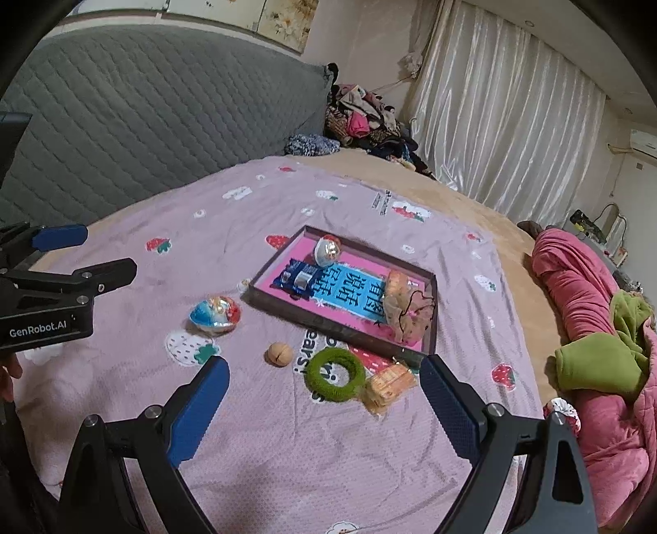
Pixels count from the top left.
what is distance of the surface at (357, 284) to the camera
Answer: 47.4 centimetres.
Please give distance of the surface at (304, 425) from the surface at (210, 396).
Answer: 20.3 centimetres.
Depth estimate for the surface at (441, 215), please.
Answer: 88.6 centimetres.
